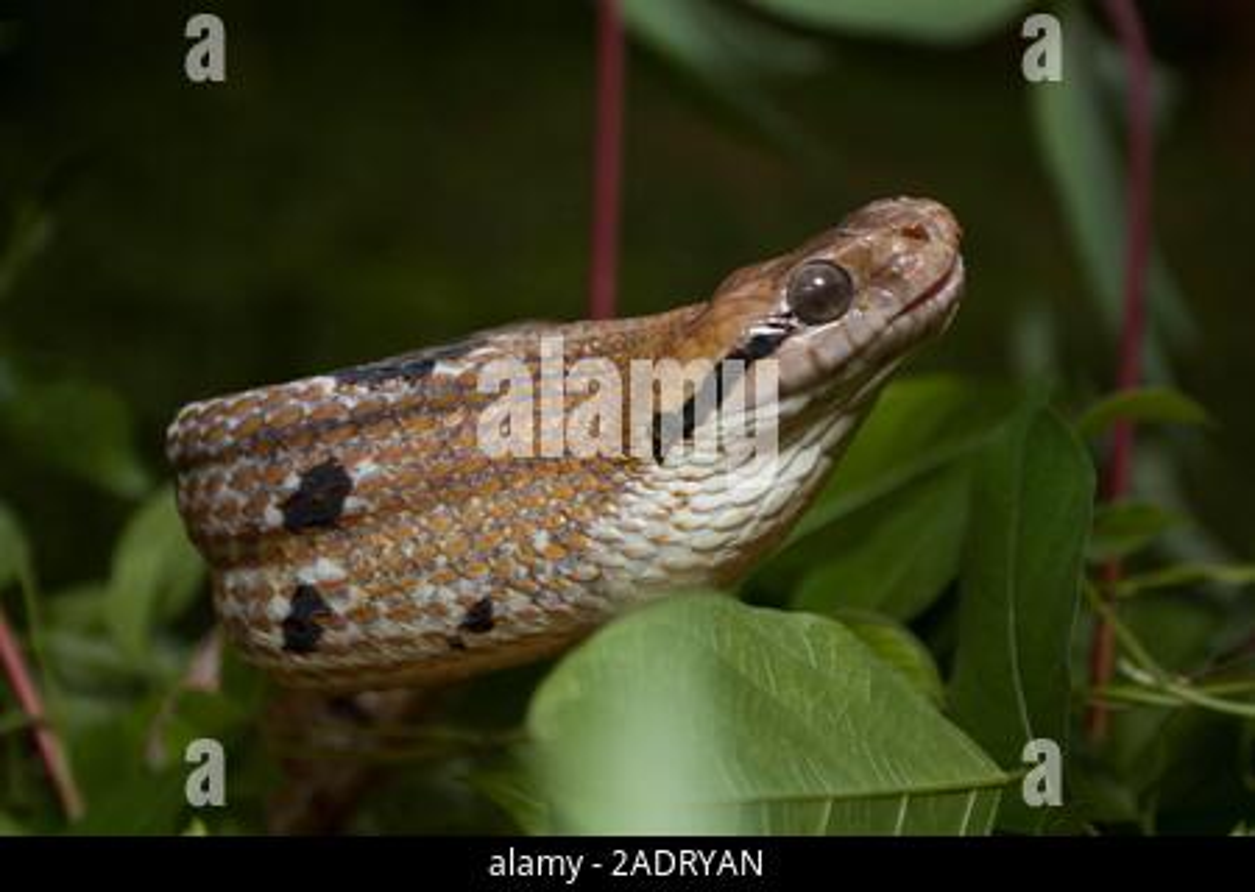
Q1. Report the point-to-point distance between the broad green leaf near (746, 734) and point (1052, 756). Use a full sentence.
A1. Measured in 3D, the distance from the broad green leaf near (746, 734) to point (1052, 756) is 4.8 cm.

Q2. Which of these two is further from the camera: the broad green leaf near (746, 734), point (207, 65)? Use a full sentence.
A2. Of the pair the broad green leaf near (746, 734) and point (207, 65), the one farther out is point (207, 65).

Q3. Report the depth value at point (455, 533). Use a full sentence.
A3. In camera coordinates, point (455, 533) has a depth of 34.9 cm.

